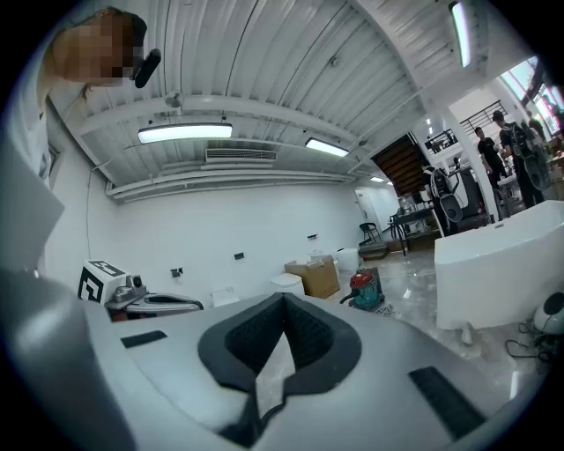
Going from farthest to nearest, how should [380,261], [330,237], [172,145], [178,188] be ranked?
[330,237] > [380,261] > [178,188] > [172,145]

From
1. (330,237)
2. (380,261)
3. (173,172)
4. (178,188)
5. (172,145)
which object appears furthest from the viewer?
(330,237)

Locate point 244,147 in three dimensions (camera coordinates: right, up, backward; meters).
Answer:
(-0.713, 1.461, -2.182)

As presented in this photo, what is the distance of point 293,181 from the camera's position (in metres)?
3.333

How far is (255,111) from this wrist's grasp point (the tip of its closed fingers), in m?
2.062

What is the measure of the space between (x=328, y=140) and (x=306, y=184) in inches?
53.51

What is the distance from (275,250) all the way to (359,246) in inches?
117.22

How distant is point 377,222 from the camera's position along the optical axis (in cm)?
498.0

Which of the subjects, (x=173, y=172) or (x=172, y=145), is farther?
(x=173, y=172)

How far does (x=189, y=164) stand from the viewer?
1.982 meters

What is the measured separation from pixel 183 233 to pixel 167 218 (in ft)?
1.431

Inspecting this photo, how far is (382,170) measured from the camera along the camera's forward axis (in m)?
3.552

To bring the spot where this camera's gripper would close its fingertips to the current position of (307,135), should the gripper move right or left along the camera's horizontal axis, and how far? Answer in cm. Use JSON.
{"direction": "right", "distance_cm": 48.3}

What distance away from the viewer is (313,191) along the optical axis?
3712 mm

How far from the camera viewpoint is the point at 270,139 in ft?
7.154

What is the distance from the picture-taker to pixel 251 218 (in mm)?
2724

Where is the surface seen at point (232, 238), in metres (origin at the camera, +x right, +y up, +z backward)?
(-0.983, -0.213, -2.460)

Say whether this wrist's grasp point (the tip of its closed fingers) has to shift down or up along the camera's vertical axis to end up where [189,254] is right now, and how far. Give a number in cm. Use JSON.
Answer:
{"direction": "down", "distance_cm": 42.3}

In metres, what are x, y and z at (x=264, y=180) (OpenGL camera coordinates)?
(-0.441, 1.114, -3.035)

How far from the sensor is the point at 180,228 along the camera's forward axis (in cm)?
208.0

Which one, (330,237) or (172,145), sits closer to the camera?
(172,145)

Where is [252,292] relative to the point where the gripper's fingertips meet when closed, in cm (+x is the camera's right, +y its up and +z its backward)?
(-58.0, -117.7, -224.5)

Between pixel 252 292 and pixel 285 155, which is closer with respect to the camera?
pixel 252 292

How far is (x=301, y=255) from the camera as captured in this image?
2.998 meters

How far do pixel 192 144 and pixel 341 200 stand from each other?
4.244 metres

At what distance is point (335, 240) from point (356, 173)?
240.8 centimetres

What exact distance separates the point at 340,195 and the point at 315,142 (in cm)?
262.9
